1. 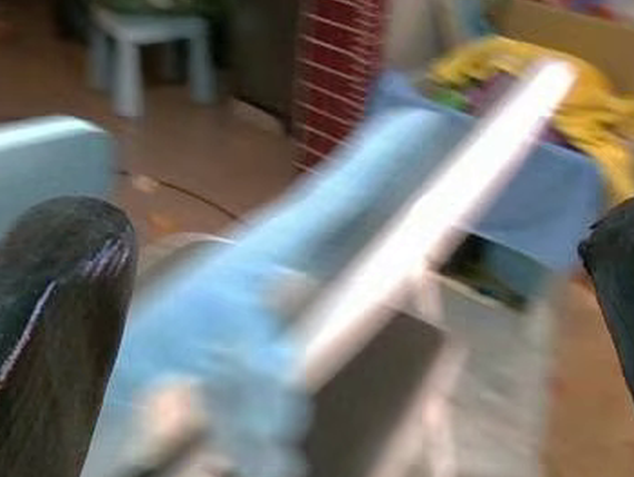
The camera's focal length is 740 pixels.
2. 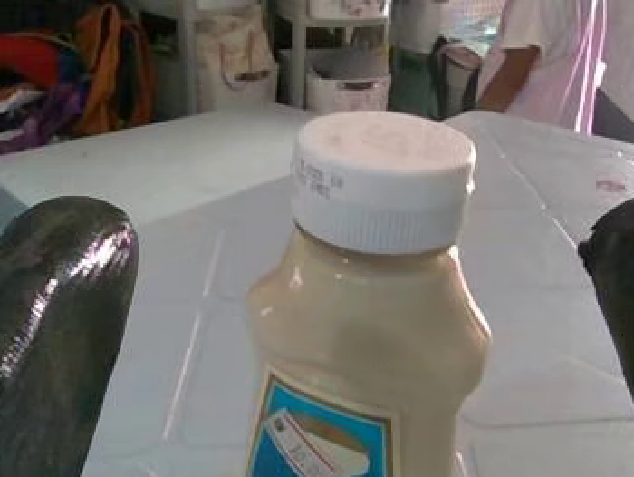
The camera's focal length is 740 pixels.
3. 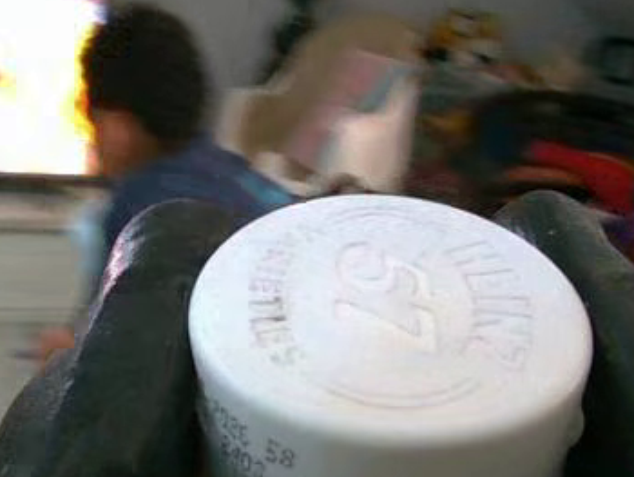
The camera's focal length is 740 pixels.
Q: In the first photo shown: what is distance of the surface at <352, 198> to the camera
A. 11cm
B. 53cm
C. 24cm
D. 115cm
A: B
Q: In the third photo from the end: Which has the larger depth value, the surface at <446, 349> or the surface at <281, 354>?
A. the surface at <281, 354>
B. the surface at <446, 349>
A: B
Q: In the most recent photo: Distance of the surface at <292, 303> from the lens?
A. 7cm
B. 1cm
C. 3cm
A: A
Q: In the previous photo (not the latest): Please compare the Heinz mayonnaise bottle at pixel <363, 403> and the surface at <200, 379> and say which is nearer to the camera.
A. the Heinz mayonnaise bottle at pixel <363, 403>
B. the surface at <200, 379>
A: A
